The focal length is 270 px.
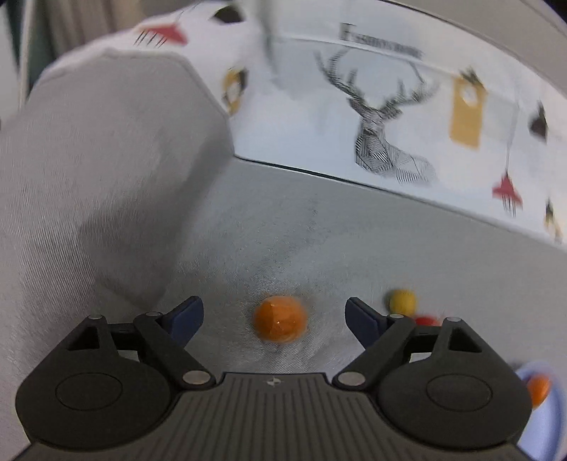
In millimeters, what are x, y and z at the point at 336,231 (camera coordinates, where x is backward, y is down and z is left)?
(-269, -5, -62)

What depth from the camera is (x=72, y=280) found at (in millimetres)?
111

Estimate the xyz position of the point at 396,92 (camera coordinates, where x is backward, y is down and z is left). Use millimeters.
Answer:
(-322, -215, -179)

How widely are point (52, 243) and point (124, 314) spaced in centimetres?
8.3

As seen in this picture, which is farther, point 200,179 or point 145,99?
point 200,179

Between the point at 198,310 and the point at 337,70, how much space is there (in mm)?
369

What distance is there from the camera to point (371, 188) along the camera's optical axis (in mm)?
313

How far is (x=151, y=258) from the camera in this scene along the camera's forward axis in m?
0.19

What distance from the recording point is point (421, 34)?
0.26 meters

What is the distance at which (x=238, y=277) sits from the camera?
237mm

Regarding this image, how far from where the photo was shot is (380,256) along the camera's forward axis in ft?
0.84

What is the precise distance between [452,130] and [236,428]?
438mm

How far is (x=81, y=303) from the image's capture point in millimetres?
117

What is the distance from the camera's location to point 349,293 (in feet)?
0.76

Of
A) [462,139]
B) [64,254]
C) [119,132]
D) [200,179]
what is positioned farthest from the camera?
[462,139]

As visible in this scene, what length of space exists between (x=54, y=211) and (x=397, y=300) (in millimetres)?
262

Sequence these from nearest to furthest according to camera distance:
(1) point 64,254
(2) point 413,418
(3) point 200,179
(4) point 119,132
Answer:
(2) point 413,418 < (1) point 64,254 < (4) point 119,132 < (3) point 200,179

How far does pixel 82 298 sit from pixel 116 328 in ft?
0.19

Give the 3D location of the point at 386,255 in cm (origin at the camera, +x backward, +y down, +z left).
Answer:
(-25.6, 2.0, -11.4)

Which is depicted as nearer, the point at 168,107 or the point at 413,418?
the point at 413,418

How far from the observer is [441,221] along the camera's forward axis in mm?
283

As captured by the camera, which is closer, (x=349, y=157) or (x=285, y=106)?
(x=349, y=157)
